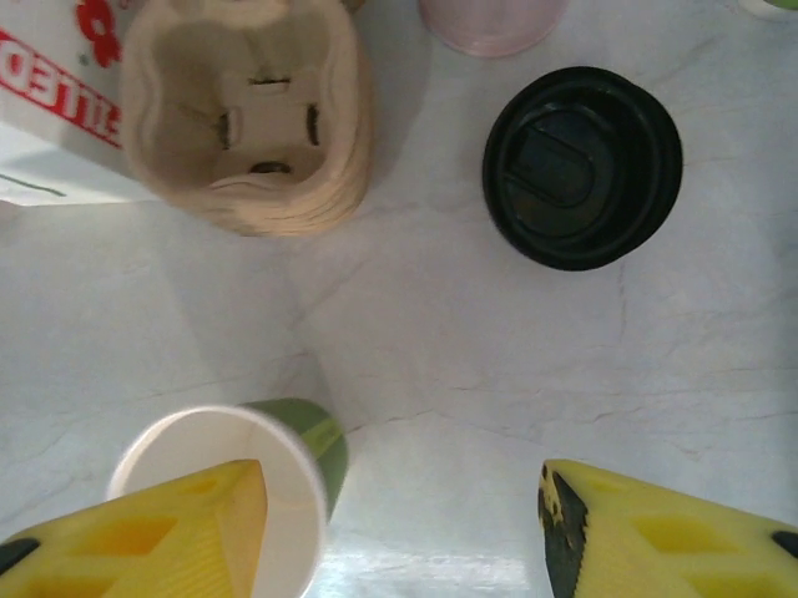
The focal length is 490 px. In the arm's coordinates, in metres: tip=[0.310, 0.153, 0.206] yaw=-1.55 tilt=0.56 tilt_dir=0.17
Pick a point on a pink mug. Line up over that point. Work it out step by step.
Pink mug: pixel (480, 28)
Spot straight below the gripper: (430, 393)
Offset right in the picture ≈ 0.032 m
Offset up in the picture ≈ 0.198 m
Picture right, in the arm's axes = (cos(yaw), sin(yaw)) = (cos(-1.55), sin(-1.55)) = (0.021, -1.000)
Picture up, in the arm's axes = (-sin(yaw), cos(yaw)) = (1.000, 0.021)
Move = offset right · picture right + offset up · picture up = 0.032 · (0.021, -1.000) + 0.198 · (1.000, 0.021) = (0.199, -0.028) m
Goal = tip + move = (0.310, 0.153) + (0.199, -0.028) = (0.509, 0.125) m
Distance to move = √(0.199² + (-0.028)²) = 0.201 m
Lined up to begin with (within 0.02 m)? 0.201 ≥ 0.02, so no
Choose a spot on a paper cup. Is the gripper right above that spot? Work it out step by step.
Paper cup: pixel (297, 442)
Spot straight below the gripper: (430, 393)
Offset right in the picture ≈ -0.047 m
Offset up in the picture ≈ -0.009 m
Picture right, in the arm's axes = (cos(yaw), sin(yaw)) = (cos(-1.55), sin(-1.55)) = (0.021, -1.000)
Picture up, in the arm's axes = (-sin(yaw), cos(yaw)) = (1.000, 0.021)
Move = offset right · picture right + offset up · picture up = -0.047 · (0.021, -1.000) + (-0.009) · (1.000, 0.021) = (-0.010, 0.047) m
Goal = tip + move = (0.310, 0.153) + (-0.010, 0.047) = (0.300, 0.200) m
Distance to move = √((-0.010)² + 0.047²) = 0.048 m
Lined up (within 0.02 m)? 0.048 ≥ 0.02, so no
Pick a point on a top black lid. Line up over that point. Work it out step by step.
Top black lid: pixel (582, 165)
Spot straight below the gripper: (430, 393)
Offset right in the picture ≈ 0.080 m
Offset up in the picture ≈ 0.117 m
Picture right, in the arm's axes = (cos(yaw), sin(yaw)) = (cos(-1.55), sin(-1.55)) = (0.021, -1.000)
Picture up, in the arm's axes = (-sin(yaw), cos(yaw)) = (1.000, 0.021)
Move = offset right · picture right + offset up · picture up = 0.080 · (0.021, -1.000) + 0.117 · (1.000, 0.021) = (0.119, -0.078) m
Goal = tip + move = (0.310, 0.153) + (0.119, -0.078) = (0.429, 0.075) m
Distance to move = √(0.119² + (-0.078)²) = 0.142 m
Lined up to begin with (within 0.02 m)? 0.142 ≥ 0.02, so no
